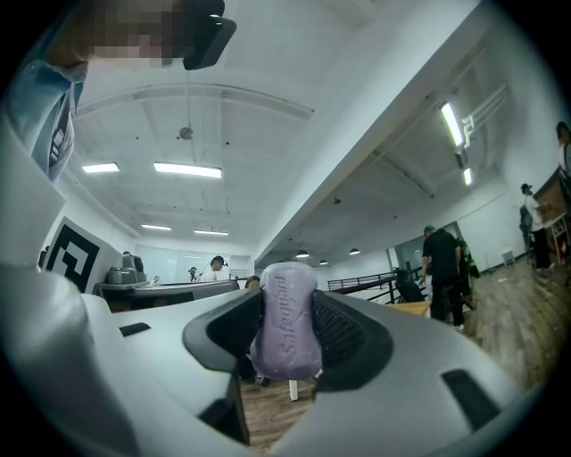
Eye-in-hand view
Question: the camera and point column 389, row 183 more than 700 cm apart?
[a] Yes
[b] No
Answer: b

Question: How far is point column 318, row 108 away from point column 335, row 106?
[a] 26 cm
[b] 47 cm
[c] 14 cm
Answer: b

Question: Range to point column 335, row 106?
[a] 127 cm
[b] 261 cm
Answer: a

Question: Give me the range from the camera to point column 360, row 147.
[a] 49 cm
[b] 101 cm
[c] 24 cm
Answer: b

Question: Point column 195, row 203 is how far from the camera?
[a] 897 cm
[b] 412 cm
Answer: b

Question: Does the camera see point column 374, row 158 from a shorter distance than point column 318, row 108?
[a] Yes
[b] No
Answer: b

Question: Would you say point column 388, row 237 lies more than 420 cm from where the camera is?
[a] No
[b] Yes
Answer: b

